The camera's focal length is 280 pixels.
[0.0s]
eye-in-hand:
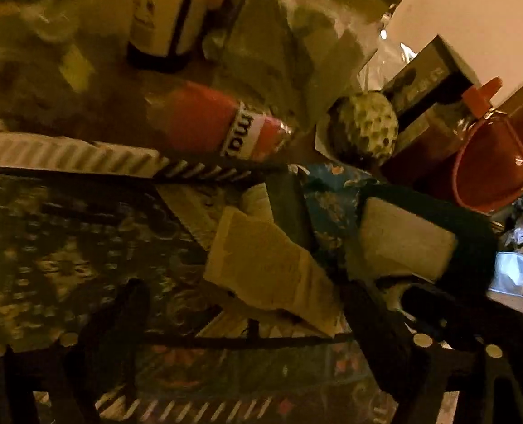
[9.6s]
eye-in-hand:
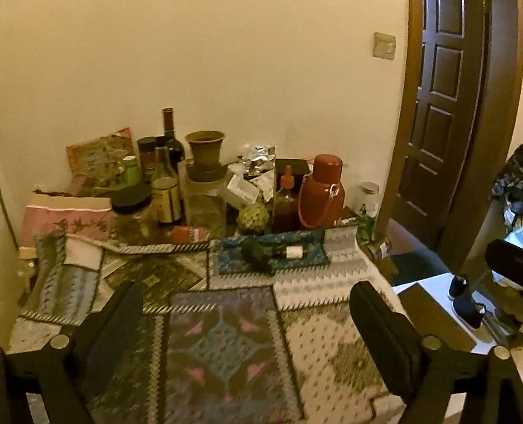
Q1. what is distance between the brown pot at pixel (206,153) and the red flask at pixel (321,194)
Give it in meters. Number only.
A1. 0.255

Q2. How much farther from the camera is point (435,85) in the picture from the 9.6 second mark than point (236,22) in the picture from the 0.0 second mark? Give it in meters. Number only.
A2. 1.228

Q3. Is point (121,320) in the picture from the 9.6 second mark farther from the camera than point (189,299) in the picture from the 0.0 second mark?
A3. no

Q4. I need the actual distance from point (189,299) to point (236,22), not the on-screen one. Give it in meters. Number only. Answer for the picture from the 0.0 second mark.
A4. 0.178

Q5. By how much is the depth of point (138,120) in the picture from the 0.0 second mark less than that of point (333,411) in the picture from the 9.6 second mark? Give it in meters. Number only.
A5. 0.166

